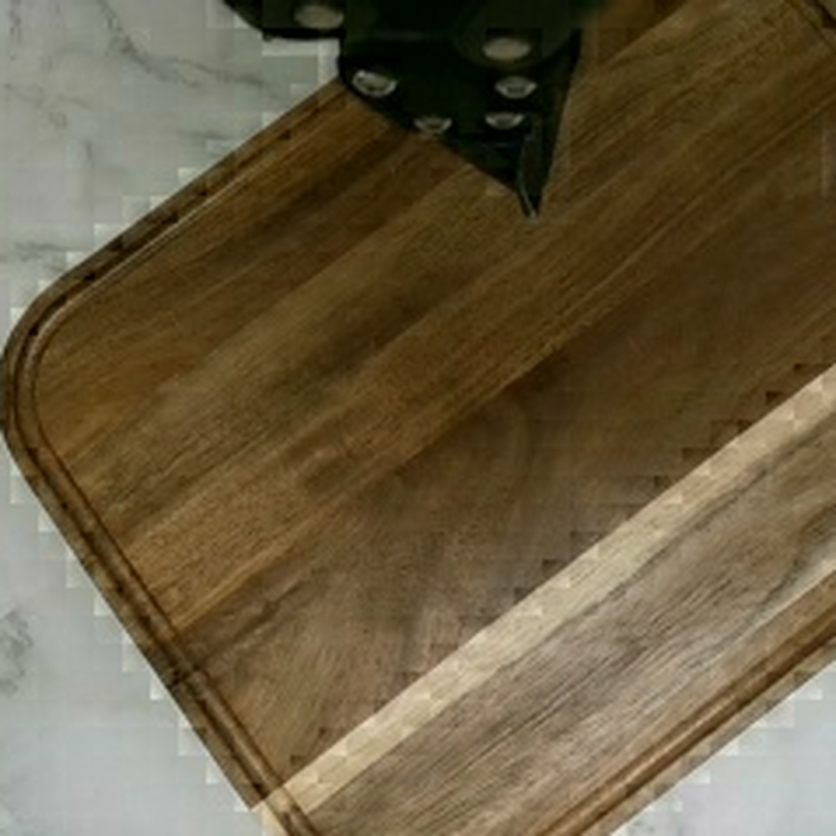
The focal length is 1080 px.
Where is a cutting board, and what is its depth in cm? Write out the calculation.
Location: (501, 480)
Edges: (330, 89), (779, 696)
Size in the image = sqrt((779 - 330)**2 + (696 - 89)**2) = 755 px
Physical size ~ 31.7 cm
Distance from the camera = focal length * physical size / size in the image = 1080 * 31.7 / 755 = 45.3 cm
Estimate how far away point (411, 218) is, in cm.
46.1
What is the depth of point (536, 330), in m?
0.449
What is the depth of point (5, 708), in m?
0.442
